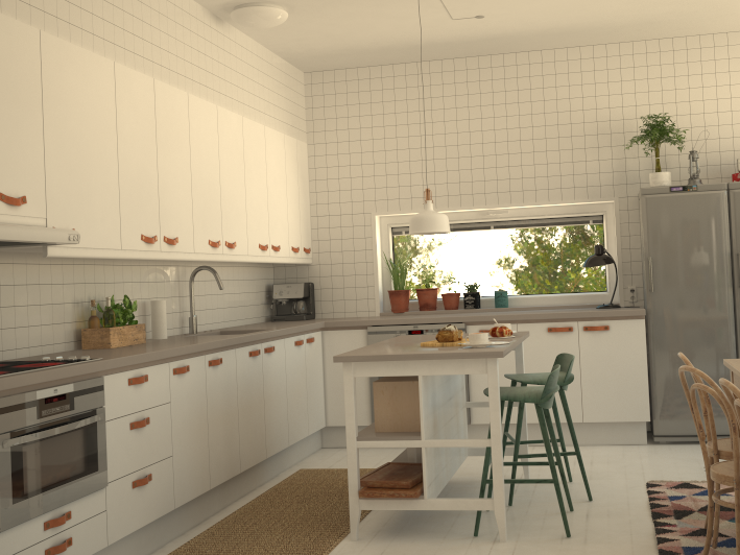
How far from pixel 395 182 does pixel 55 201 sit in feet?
11.7

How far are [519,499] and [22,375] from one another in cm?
273

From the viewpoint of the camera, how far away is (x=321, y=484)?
5.56 meters

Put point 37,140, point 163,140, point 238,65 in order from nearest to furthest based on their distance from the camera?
point 37,140
point 163,140
point 238,65

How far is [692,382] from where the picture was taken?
6.17 meters

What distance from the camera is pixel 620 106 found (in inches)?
267

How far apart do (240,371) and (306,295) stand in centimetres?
196

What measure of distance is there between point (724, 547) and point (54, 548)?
2.67 meters

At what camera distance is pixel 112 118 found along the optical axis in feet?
14.7

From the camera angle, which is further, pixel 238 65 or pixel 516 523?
pixel 238 65

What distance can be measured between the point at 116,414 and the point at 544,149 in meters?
4.09

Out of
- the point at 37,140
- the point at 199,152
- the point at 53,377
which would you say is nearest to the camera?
the point at 53,377

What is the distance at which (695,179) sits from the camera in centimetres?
628

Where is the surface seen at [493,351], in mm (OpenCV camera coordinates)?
(555, 331, 4153)

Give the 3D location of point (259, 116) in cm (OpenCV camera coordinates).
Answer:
(-76, -111, 640)

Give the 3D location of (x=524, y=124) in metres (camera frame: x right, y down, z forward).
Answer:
(1.17, -1.16, 6.95)

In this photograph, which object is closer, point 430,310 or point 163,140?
point 163,140

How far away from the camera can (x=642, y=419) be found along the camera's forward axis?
6219 millimetres

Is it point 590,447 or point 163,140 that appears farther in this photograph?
point 590,447

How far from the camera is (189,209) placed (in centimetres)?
526

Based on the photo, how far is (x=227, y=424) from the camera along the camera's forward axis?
5080 mm

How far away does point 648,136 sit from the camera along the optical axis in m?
6.29

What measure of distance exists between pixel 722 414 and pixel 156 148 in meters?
4.03
